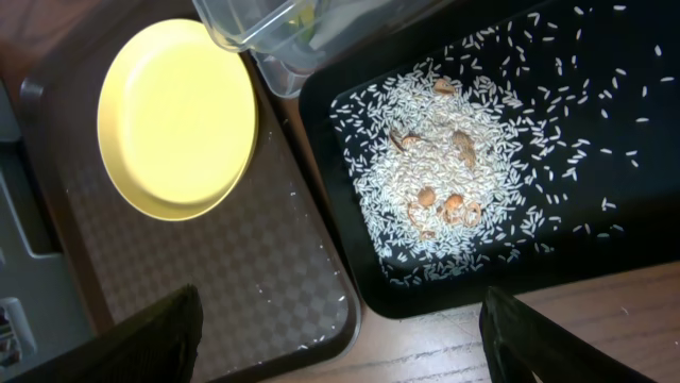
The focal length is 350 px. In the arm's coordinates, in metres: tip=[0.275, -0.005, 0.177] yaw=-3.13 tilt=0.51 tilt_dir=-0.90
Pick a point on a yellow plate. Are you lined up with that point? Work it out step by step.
Yellow plate: pixel (175, 113)
Spot straight below the gripper: (414, 229)
Offset right in the image ≈ -0.233 m
Offset up in the image ≈ 0.103 m
Image right, in the arm's axes = (cos(yaw), sin(yaw)) = (cos(-3.13), sin(-3.13)) = (-1.000, -0.012)
Image up, in the arm's axes = (-sin(yaw), cos(yaw)) = (0.012, -1.000)
Move = offset right × image right + offset up × image up = -0.233 × (-1.000, -0.012) + 0.103 × (0.012, -1.000) = (0.234, -0.100) m
Goal = tip + move = (0.275, -0.005) + (0.234, -0.100) = (0.509, -0.105) m
Distance to move = √(0.234² + (-0.100)²) = 0.254 m
Lined up (within 0.02 m)? 0.254 ≥ 0.02, so no
